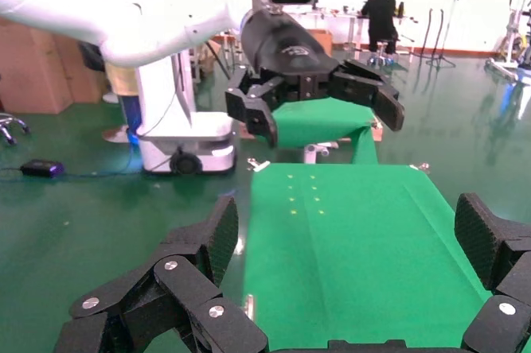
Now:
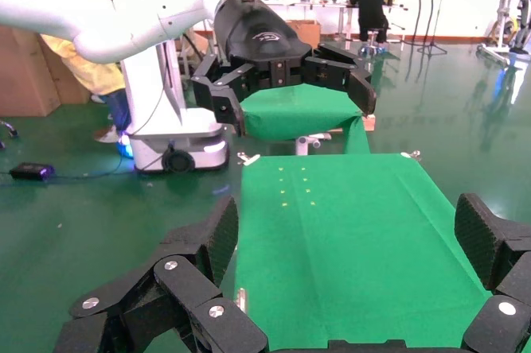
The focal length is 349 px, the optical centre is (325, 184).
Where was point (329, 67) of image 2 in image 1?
[357, 83]
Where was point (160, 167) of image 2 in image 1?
[168, 169]
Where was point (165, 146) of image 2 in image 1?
[174, 149]
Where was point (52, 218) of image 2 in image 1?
[59, 215]
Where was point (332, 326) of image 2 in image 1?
[339, 336]
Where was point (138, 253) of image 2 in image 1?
[143, 253]
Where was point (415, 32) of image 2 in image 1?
[424, 45]
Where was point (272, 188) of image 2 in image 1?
[281, 196]
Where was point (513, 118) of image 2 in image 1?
[519, 133]
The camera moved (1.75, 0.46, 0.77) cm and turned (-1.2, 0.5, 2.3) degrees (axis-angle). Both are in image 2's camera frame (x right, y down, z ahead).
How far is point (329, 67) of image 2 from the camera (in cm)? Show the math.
Same point in image 1: (357, 83)
Lens distortion: small
Without the rotation = (357, 83) rotated by (1.2, -0.5, -2.3) degrees = (350, 74)
Disparity in x = 350 − 329 = 21 px
Pixels from centre = 350 − 325 = 25 px
Depth = (focal length × move right − pixels from centre × move ahead) / disparity = (349 × 1.75 − 25 × 0.77) / 21 = (610.75 − 19.25) / 21 = 591.5 / 21 = 28.2 cm
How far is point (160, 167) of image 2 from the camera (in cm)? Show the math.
Same point in image 1: (168, 169)
Lens distortion: small
Without the rotation = (168, 169) rotated by (1.2, -0.5, -2.3) degrees = (164, 168)
Disparity in x = 164 − 160 = 4 px, too small to triangulate
Depth ≈ 201.1 cm
